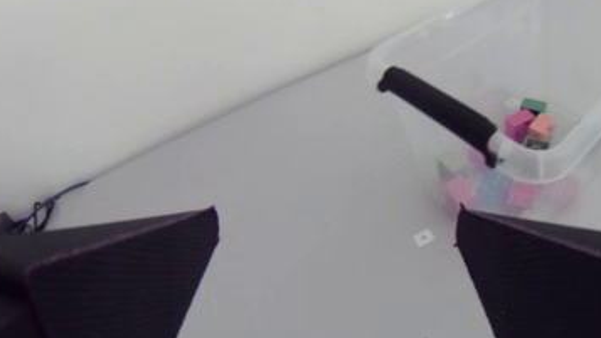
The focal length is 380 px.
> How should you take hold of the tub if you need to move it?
Grip it firmly by its handle and keep it level so nothing inside spills out.
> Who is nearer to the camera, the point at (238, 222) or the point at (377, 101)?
The point at (238, 222).
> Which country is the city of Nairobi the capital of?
Nairobi is the capital of Kenya.
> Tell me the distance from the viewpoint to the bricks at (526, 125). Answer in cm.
38.0 centimeters.
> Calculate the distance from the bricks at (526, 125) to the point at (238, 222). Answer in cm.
36.4 centimeters.
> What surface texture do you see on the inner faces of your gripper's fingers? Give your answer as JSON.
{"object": "gripper fingers", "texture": "ridged"}
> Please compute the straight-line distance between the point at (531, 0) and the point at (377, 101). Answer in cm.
26.2 centimeters.
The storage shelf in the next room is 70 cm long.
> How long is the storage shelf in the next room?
70 cm
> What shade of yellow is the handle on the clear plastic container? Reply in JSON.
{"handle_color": "black", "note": "The handle is not yellow; it is black."}
